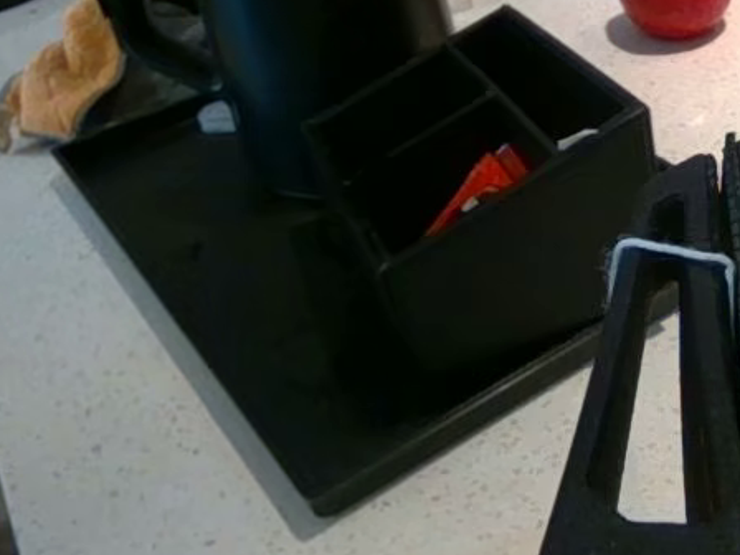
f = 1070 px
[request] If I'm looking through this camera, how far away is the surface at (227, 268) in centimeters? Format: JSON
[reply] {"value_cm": 58.4}
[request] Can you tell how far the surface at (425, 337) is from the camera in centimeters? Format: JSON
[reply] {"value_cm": 43.7}
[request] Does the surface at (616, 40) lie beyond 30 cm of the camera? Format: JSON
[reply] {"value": true}
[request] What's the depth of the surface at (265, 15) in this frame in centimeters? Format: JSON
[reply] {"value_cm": 55.8}
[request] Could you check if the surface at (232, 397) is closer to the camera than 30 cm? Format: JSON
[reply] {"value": false}
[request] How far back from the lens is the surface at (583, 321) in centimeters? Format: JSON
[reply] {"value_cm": 45.3}
